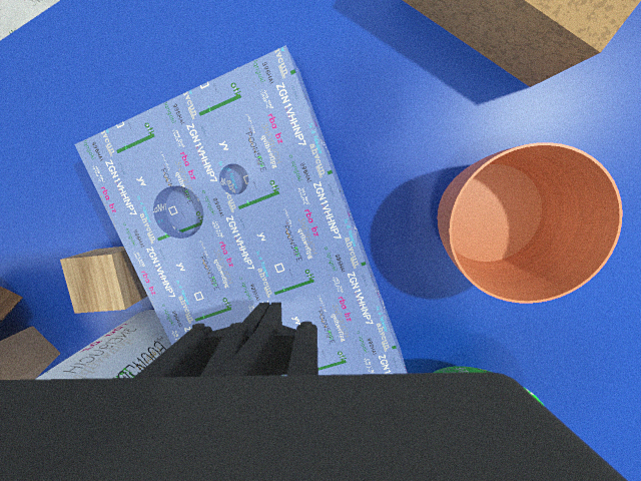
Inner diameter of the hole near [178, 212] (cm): 3.1 cm
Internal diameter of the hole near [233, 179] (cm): 1.7 cm
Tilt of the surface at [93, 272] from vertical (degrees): 90 degrees
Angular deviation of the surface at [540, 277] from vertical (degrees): 6 degrees
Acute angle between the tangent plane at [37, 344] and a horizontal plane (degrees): 90 degrees
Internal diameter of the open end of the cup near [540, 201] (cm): 7.7 cm
